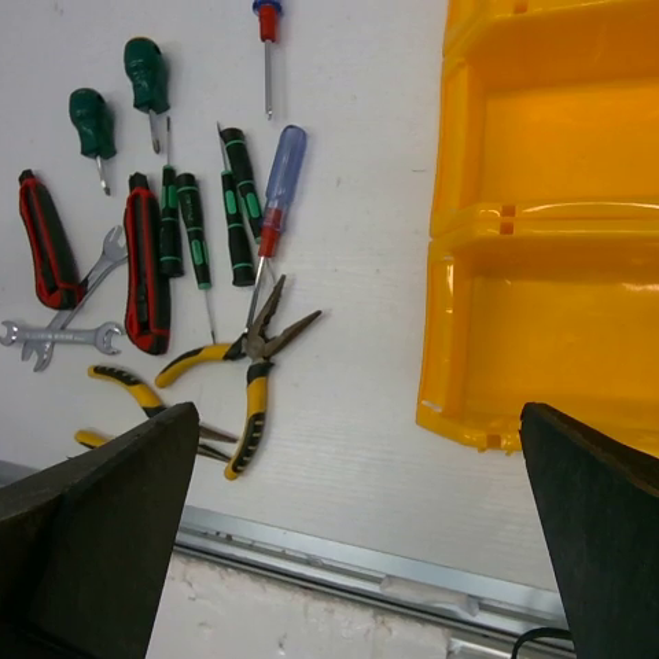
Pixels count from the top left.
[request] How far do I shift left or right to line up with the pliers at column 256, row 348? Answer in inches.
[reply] 3.1 inches left
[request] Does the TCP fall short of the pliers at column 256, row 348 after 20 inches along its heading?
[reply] no
